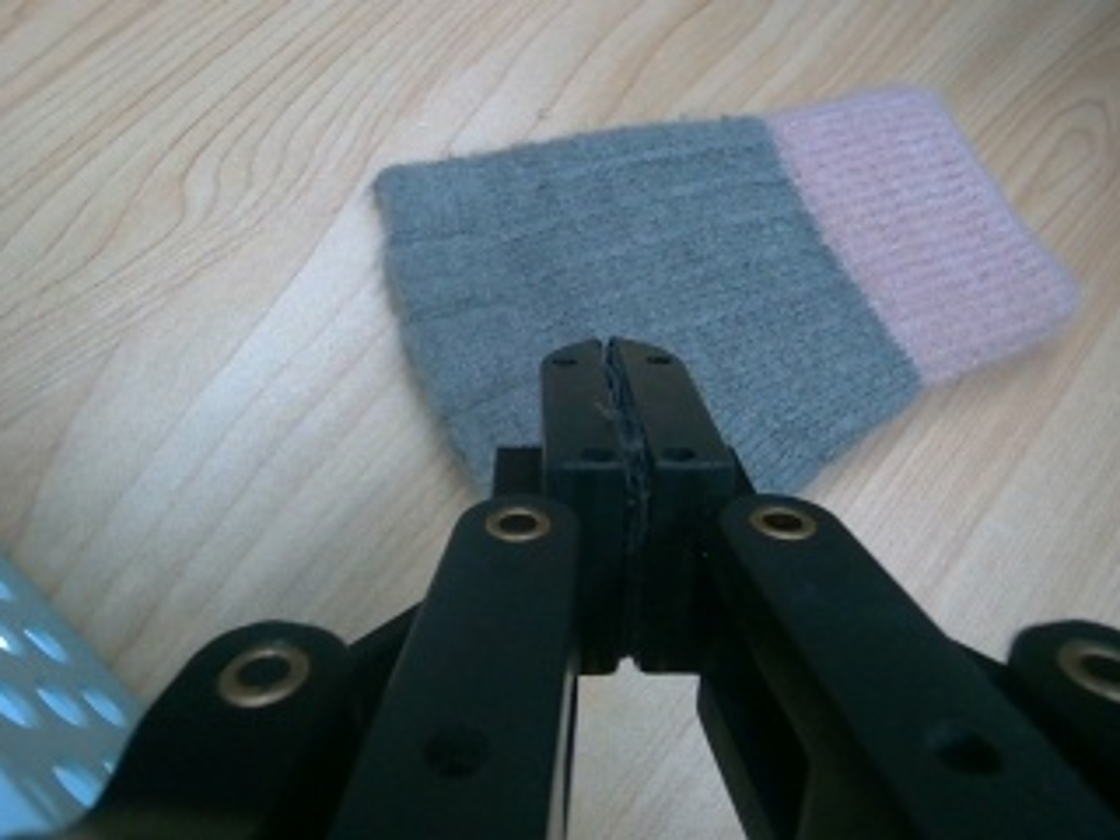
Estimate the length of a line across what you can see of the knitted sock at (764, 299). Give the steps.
Physical size ~ 16.1 cm
Endpoints: (409, 353), (1050, 257)
Size in the image = sqrt((1050 - 409)**2 + (353 - 257)**2) = 648 px
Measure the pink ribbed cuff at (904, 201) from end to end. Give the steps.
Physical size ~ 8.0 cm
Endpoints: (833, 102), (1014, 352)
Size in the image = sqrt((1014 - 833)**2 + (352 - 102)**2) = 309 px
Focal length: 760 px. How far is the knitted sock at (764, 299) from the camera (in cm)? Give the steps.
Depth = focal length * physical size / size in the image = 760 * 16.1 / 648 = 18.9 cm
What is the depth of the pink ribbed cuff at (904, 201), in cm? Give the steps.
Depth = focal length * physical size / size in the image = 760 * 8.0 / 309 = 19.7 cm
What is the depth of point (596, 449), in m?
0.086
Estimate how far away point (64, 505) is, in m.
0.157
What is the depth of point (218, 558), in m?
0.157
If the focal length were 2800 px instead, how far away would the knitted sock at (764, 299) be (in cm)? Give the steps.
Depth = focal length * physical size / size in the image = 2800 * 16.1 / 648 = 69.6 cm
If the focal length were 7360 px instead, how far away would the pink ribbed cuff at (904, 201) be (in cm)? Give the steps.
Depth = focal length * physical size / size in the image = 7360 * 8.0 / 309 = 190.6 cm
